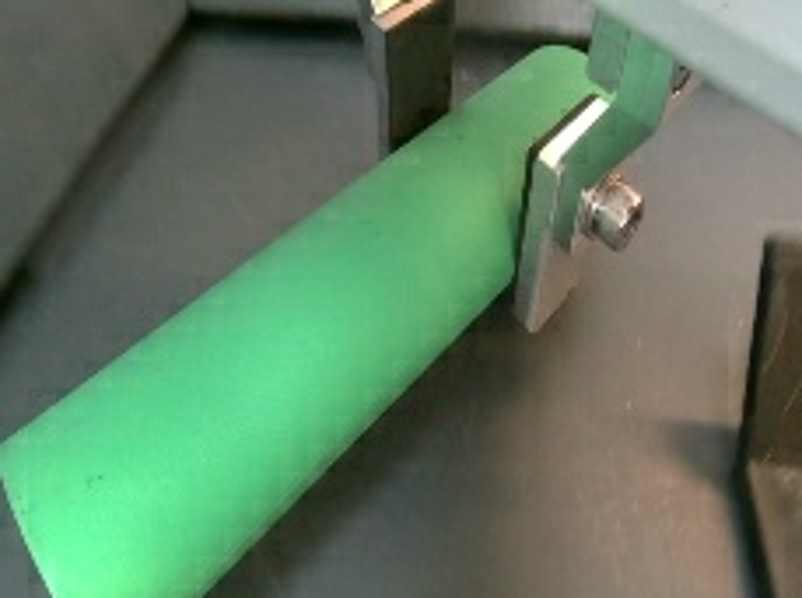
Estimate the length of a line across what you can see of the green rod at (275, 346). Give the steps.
Actual span ≈ 16.4 cm
Opposite edges: (46, 576), (573, 49)
Span in pixels = √((573 - 46)² + (576 - 49)²) = 745 px
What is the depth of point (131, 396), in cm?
10.1
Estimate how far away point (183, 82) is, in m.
0.227
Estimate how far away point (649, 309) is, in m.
0.165
